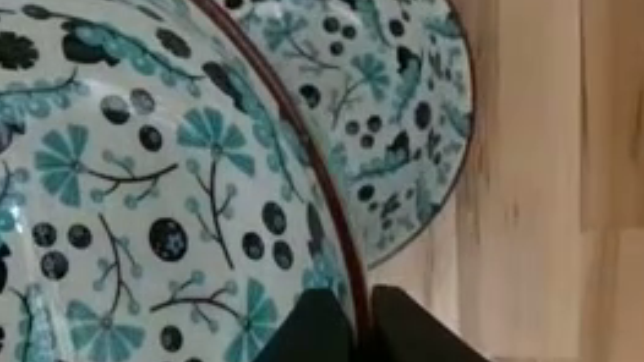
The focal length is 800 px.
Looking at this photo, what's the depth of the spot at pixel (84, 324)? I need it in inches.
6.3

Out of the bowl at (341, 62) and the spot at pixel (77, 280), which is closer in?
spot at pixel (77, 280)

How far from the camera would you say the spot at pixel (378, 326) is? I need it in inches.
3.6

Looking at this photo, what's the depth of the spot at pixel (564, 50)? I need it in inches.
11.4

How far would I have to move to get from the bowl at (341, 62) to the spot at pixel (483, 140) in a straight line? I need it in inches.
2.4

